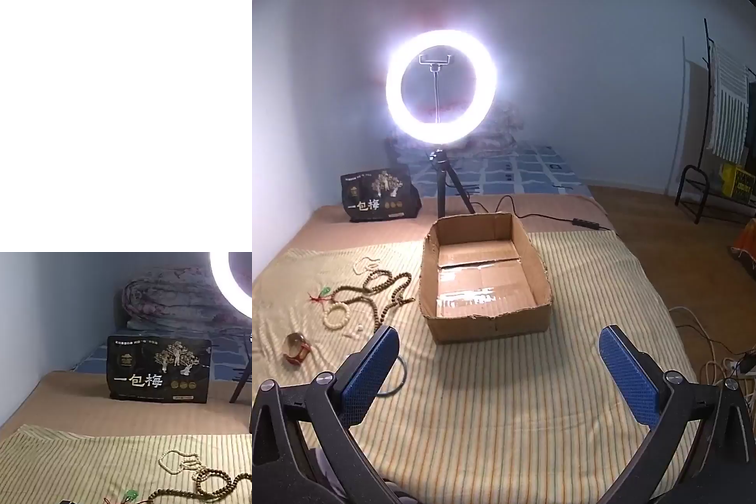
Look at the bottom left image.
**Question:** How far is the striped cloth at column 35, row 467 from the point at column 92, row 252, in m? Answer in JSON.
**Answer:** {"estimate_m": 0.83}

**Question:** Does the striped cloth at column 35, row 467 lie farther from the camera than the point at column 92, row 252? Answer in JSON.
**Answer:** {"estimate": false}

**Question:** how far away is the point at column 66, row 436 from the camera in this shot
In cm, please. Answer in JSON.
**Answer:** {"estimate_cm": 52}

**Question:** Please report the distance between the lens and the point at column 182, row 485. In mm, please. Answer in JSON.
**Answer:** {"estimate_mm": 387}

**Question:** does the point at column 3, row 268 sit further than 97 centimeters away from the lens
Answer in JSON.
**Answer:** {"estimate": false}

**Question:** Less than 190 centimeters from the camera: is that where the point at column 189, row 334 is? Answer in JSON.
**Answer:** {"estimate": true}

